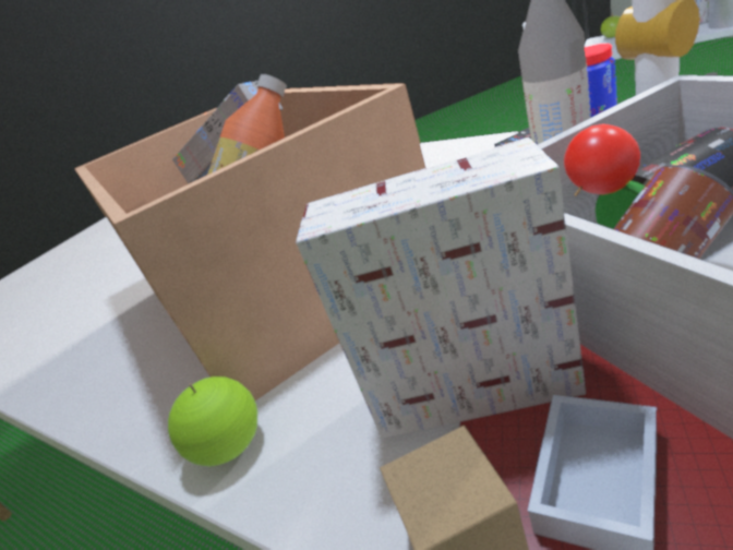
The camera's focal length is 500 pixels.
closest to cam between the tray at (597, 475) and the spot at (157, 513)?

the tray at (597, 475)

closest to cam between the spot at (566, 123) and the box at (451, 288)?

the box at (451, 288)

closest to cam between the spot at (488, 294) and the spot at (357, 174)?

the spot at (488, 294)

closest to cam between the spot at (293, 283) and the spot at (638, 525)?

the spot at (638, 525)

